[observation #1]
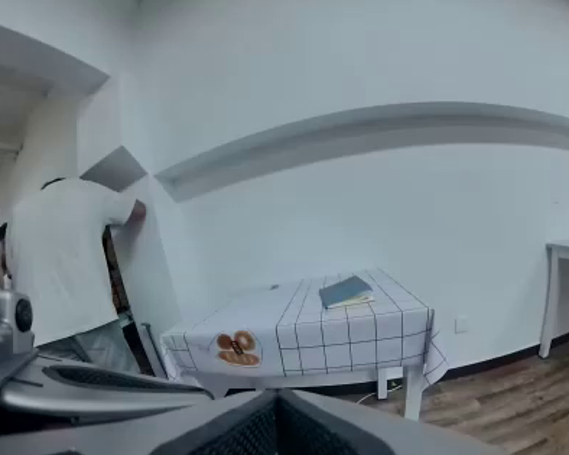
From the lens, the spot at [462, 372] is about 889mm away.
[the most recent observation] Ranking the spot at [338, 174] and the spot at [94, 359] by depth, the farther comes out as the spot at [338, 174].
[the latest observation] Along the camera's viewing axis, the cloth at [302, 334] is 494mm out.
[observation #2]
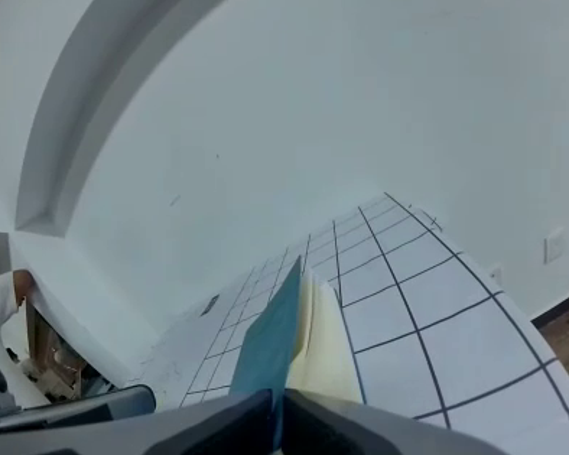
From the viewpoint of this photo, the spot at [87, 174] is 582mm away.
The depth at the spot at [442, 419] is 78mm.
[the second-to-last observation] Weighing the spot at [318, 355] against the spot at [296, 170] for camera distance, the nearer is the spot at [318, 355].
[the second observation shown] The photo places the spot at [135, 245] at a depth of 647mm.
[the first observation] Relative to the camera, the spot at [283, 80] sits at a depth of 981mm.
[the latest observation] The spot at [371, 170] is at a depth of 477mm.
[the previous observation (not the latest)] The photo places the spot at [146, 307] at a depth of 1068mm.
